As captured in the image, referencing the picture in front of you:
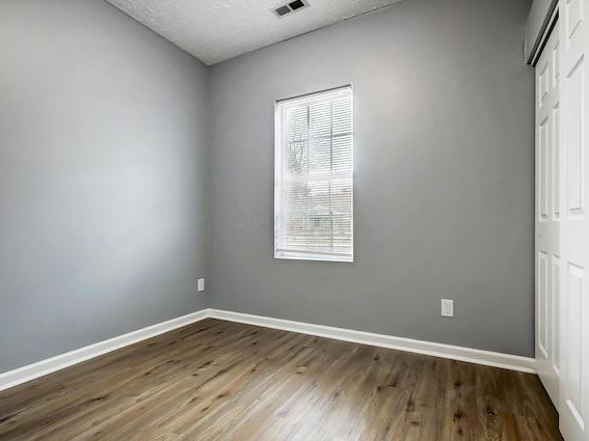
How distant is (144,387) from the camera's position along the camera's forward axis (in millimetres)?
1967

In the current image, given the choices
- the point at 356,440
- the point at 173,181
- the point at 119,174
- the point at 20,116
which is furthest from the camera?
the point at 173,181

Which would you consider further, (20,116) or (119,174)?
(119,174)

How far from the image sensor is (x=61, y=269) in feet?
7.40

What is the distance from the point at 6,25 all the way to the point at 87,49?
19.4 inches

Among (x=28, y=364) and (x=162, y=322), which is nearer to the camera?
(x=28, y=364)

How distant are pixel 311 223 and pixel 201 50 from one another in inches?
83.4

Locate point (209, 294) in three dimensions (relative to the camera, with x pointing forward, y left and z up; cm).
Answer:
(352, 94, -82)

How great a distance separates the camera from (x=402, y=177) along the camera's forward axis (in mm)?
2540

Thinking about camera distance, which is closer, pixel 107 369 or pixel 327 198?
pixel 107 369

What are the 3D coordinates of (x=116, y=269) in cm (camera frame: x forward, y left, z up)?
(262, 146, -40)

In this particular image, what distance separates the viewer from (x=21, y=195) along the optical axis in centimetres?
206

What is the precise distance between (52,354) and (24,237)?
2.73 feet

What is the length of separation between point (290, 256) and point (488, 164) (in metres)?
1.82

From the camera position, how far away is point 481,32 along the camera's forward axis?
7.43 feet

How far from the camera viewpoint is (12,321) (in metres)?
2.01

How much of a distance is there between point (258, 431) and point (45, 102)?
248 centimetres

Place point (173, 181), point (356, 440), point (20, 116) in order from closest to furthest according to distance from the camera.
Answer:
point (356, 440) < point (20, 116) < point (173, 181)

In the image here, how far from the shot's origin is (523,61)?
2144mm

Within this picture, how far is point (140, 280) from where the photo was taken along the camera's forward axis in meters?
2.81

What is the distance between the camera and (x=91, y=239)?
2.44 m

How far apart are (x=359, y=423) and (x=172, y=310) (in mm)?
2161

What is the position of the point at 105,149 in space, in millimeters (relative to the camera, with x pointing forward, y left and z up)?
(2542, 1515, 567)
